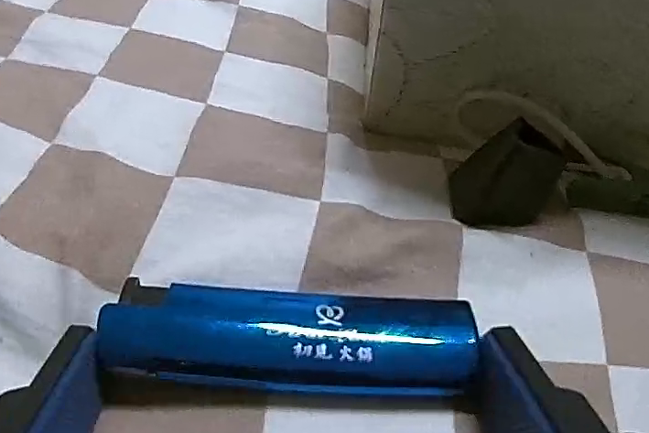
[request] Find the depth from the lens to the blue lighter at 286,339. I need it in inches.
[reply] 4.2 in.
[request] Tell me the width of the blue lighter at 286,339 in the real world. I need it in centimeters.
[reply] 2.0 cm.
